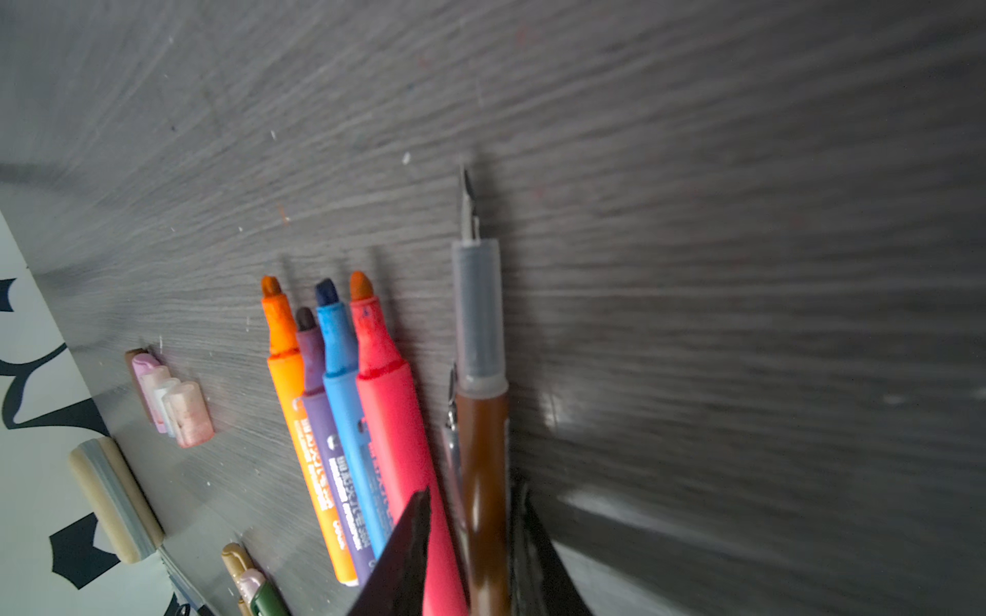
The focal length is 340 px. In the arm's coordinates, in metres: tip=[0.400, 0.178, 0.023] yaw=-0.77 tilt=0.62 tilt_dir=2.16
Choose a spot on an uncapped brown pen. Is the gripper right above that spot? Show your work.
Uncapped brown pen: at (483, 437)
Going straight down, the gripper lands at: (469, 507)
Error right in the image ≈ 0.006 m
Error up in the image ≈ 0.027 m
Image right, in the arm's axes = (cos(yaw), sin(yaw)) = (cos(-0.77), sin(-0.77)) = (0.718, -0.696)
Image up, in the arm's axes = (-sin(yaw), cos(yaw)) = (0.696, 0.718)
Move = error right * image right + error up * image up = 0.006 * (0.718, -0.696) + 0.027 * (0.696, 0.718) = (0.023, 0.015) m
New position = tip + move = (0.400, 0.178) + (0.023, 0.015) = (0.423, 0.193) m
Length of the move = sqrt(0.023^2 + 0.015^2) = 0.027 m
Lined up (within 0.02 m)? 0.027 >= 0.02, so no
